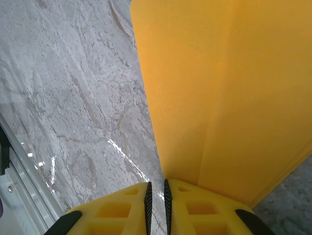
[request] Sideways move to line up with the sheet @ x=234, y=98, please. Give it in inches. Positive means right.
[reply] 1.1
